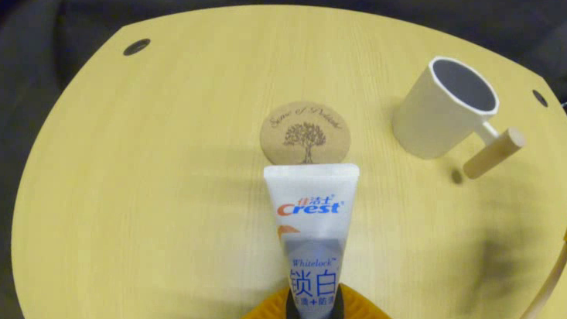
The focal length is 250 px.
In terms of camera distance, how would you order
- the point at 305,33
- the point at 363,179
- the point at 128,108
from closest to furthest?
the point at 363,179 → the point at 128,108 → the point at 305,33

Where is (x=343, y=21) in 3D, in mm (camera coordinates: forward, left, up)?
(444, -115, 345)

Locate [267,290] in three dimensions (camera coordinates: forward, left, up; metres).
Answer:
(0.192, 0.018, -0.133)

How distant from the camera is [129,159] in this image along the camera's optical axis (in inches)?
10.70

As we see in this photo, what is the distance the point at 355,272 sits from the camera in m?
0.198

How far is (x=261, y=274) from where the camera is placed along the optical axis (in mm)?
201

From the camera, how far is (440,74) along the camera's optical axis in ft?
0.698

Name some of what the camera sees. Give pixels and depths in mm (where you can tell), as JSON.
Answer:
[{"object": "toothbrush", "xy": [551, 280]}, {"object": "white toothpaste tube", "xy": [311, 221]}, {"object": "round cork coaster", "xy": [305, 134], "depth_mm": 275}, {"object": "wooden desktop", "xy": [151, 213], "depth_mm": 234}, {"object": "white cup", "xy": [442, 108], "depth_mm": 184}]

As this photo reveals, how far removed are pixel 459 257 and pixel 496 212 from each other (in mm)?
97

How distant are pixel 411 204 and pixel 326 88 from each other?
7.86 inches

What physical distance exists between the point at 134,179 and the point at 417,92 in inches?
12.95

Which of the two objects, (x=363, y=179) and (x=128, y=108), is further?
(x=128, y=108)

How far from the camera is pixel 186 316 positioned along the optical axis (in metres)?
0.178

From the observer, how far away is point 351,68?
34.4cm

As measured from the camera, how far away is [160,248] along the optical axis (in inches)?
8.42

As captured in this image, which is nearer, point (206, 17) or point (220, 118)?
point (220, 118)

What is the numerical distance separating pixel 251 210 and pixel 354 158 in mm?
127

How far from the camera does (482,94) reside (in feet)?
0.617
